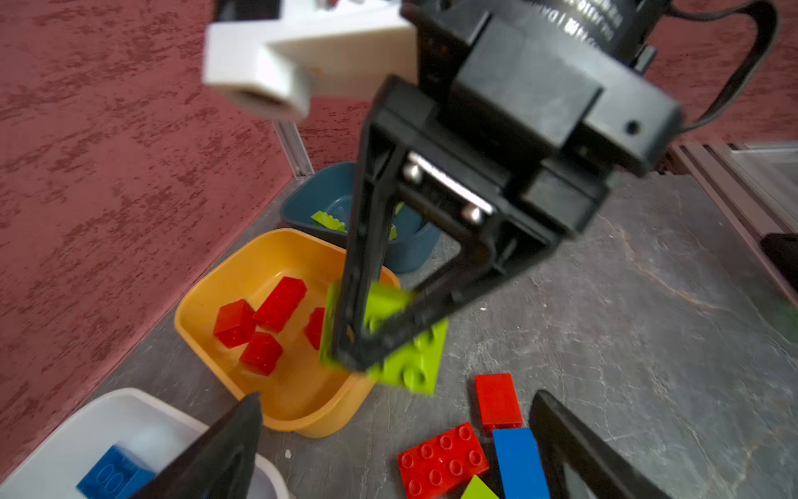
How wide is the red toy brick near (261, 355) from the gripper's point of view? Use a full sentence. To grasp the red toy brick near (261, 355), the gripper must open about 35 mm.
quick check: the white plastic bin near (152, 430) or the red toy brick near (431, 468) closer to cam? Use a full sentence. Checking the white plastic bin near (152, 430) against the red toy brick near (431, 468), the one with less depth is the red toy brick.
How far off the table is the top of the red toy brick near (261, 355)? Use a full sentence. The top of the red toy brick near (261, 355) is 34 mm above the table.
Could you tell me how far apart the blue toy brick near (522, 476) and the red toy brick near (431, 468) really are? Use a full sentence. The distance separating the blue toy brick near (522, 476) and the red toy brick near (431, 468) is roughly 63 mm.
